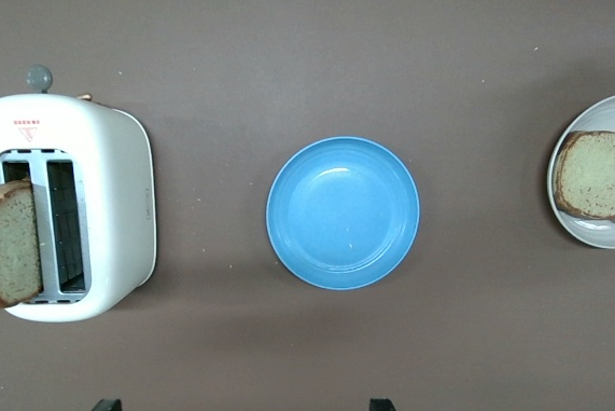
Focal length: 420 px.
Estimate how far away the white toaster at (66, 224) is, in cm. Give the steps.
Physical size ≈ 21.3 cm
Opposite edges: (57, 95), (74, 319)
Size in pixels = √((74 - 57)² + (319 - 95)²) = 225 px
Distance from the camera = focal length · physical size / size in pixels = 420 · 21.3 / 225 = 39.8 cm
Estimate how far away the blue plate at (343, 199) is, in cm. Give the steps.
Physical size ≈ 19.7 cm
Opposite edges: (342, 137), (342, 289)
Size in pixels = 289 - 137 = 152 px
Distance from the camera = focal length · physical size / size in pixels = 420 · 19.7 / 152 = 54.4 cm
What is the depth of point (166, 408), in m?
0.607
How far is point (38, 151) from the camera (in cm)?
38.4
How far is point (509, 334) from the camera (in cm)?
59.4
